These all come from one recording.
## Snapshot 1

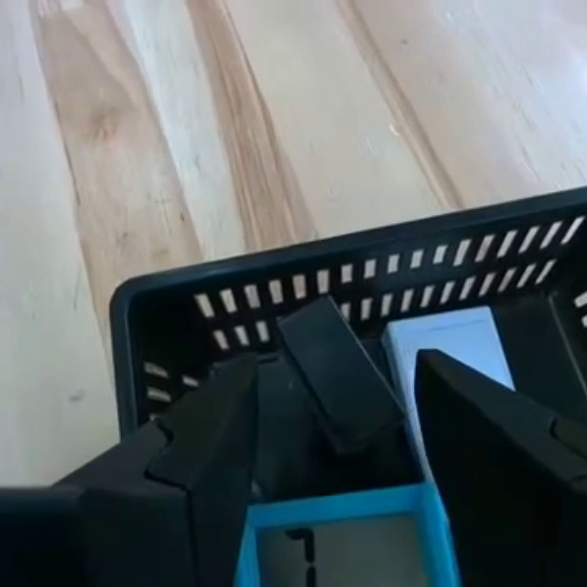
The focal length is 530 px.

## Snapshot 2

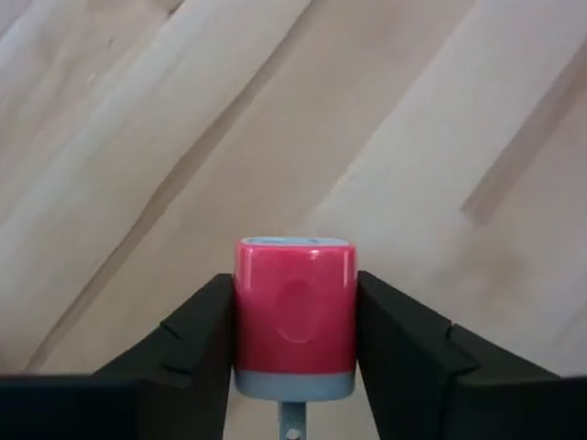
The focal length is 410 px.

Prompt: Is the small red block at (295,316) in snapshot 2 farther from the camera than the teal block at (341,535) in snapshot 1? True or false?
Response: False

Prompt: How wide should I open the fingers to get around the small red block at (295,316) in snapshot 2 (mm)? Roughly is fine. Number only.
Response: 25

